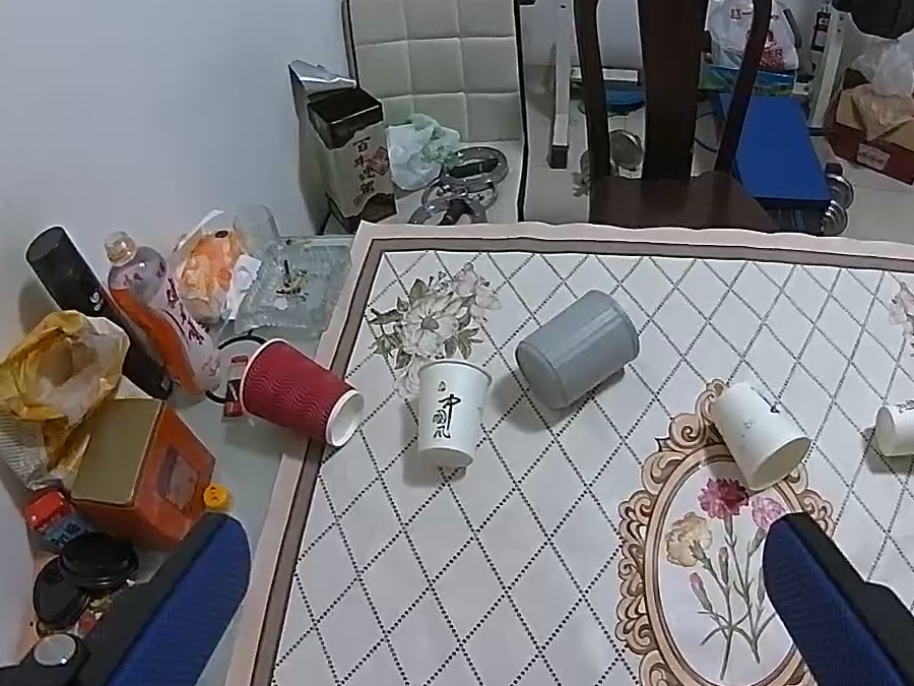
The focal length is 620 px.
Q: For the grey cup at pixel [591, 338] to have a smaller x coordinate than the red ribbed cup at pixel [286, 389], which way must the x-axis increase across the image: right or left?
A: Left
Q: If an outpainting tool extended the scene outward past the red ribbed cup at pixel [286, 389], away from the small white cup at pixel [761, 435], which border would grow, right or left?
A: Left
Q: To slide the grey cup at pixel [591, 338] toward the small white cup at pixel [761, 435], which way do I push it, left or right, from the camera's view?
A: Right
